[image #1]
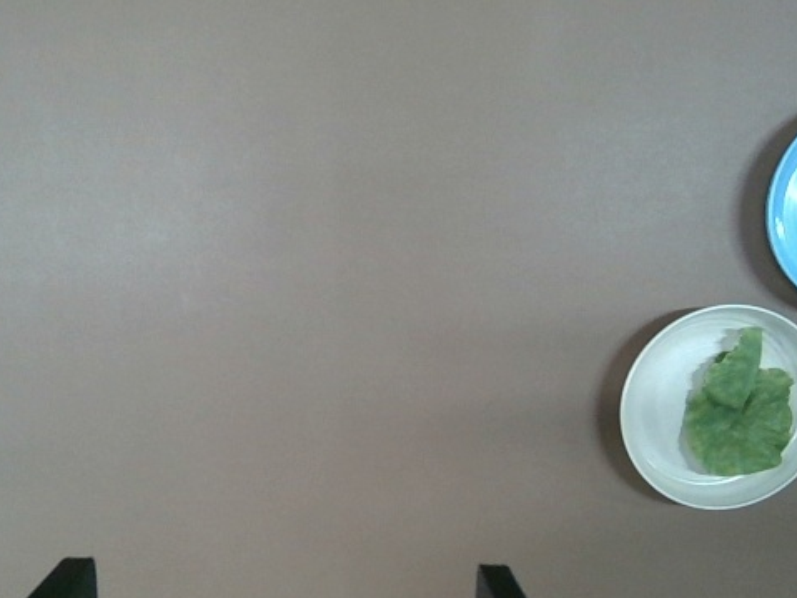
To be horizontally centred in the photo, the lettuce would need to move left.
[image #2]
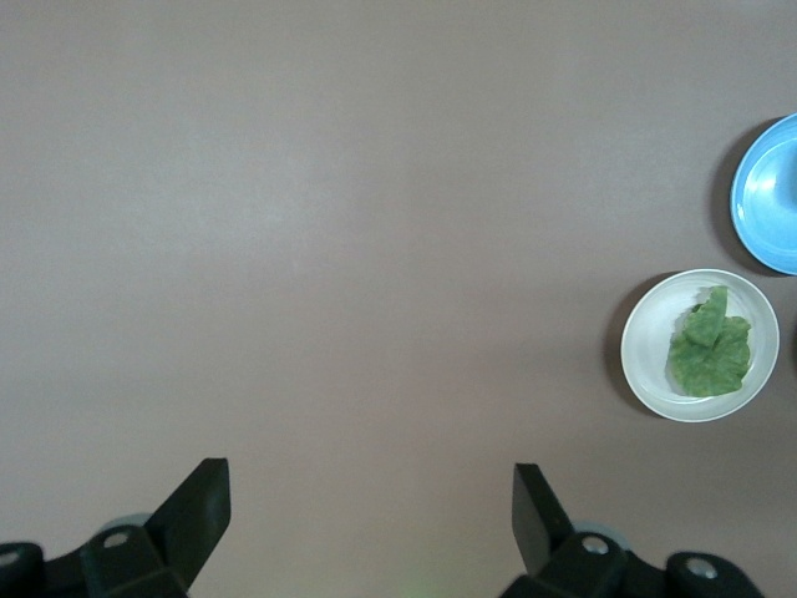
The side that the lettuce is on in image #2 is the right.
